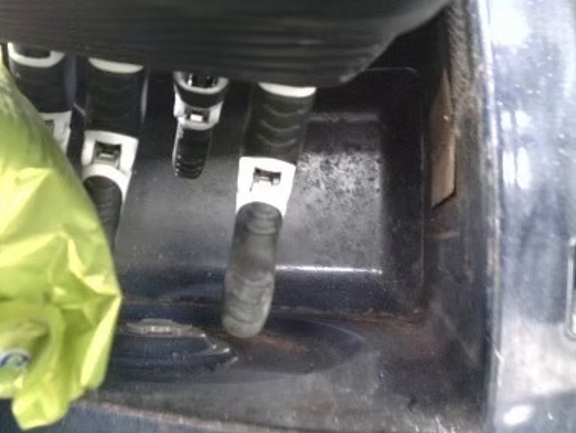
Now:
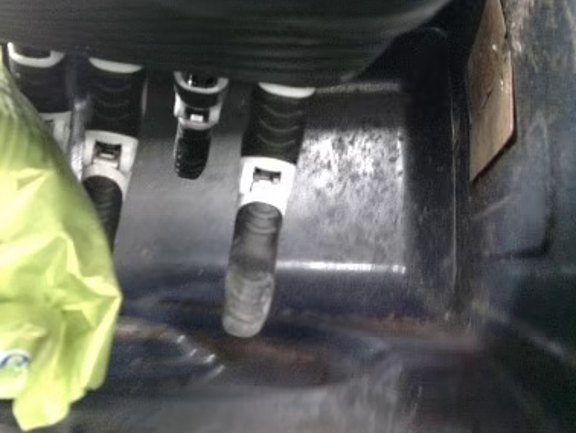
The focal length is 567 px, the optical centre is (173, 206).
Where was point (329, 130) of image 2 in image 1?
[318, 153]
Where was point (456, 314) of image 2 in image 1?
[422, 310]
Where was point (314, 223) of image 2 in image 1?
[306, 232]
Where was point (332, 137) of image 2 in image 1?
[320, 160]
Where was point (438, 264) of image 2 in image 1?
[409, 268]
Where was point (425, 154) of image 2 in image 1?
[399, 175]
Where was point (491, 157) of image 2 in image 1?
[443, 196]
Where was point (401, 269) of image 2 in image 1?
[378, 271]
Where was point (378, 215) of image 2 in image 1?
[359, 226]
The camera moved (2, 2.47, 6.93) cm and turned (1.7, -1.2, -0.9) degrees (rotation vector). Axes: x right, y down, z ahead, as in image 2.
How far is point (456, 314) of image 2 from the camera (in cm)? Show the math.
Same point in image 1: (422, 310)
Lens distortion: too large to triangulate
Depth by eye ~ 29.4 cm
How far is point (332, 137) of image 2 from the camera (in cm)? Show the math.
Same point in image 1: (320, 160)
Lens distortion: small
With the camera's turn undone = (320, 160) rotated by (-1.7, 1.2, 0.9) degrees = (333, 179)
Shift in y = 179 - 137 = 42 px
Pixels from centre = 179 - 206 = -27 px
Depth = (focal length * move down - pixels from centre * move ahead) / shift = (567 * 2.47 - (-27) * 6.93) / 42 = (1400.49 - (-187.11)) / 42 = 1587.6 / 42 = 37.8 cm
